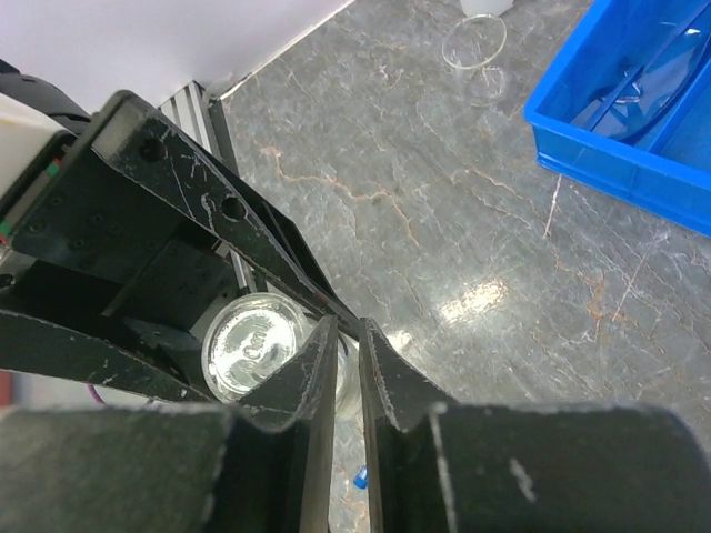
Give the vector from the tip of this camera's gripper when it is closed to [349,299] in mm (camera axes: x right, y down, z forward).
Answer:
(-2, 13, 312)

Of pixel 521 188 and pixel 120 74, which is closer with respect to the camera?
pixel 521 188

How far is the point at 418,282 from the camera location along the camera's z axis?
0.432 m

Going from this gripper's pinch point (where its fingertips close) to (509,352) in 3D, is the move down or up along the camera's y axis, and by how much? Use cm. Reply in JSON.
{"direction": "down", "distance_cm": 5.4}

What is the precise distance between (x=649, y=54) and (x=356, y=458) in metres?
0.453

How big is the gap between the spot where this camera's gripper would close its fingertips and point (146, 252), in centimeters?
8.5

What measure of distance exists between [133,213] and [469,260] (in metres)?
0.322

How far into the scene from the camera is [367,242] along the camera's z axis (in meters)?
0.468

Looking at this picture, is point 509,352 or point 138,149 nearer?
point 138,149

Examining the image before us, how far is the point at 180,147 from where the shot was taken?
13.7 centimetres

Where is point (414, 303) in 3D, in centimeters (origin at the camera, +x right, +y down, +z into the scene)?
(6.0, 3.6, 42.8)

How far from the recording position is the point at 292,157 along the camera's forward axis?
543 millimetres

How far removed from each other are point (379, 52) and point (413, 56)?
1.88 inches

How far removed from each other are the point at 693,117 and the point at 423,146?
0.765 ft

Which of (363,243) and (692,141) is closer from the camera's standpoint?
(692,141)

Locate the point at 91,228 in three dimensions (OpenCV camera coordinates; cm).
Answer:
(-8.8, -1.3, 14.6)

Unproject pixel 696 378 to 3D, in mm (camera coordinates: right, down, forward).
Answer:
(255, 82, 319)

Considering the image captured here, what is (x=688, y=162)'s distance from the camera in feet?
1.149

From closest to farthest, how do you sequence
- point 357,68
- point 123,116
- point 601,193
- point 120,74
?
1. point 123,116
2. point 601,193
3. point 357,68
4. point 120,74

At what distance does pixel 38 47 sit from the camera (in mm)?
553

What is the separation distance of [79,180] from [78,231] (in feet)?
0.061

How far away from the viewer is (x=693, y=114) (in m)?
0.352

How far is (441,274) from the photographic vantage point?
42.3 cm

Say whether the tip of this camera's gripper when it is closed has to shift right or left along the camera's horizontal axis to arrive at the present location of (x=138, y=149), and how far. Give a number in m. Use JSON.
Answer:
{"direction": "left", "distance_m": 0.062}

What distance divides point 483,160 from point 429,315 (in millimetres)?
164

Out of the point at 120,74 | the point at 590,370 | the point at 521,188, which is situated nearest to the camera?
the point at 590,370

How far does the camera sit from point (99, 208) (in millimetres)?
144
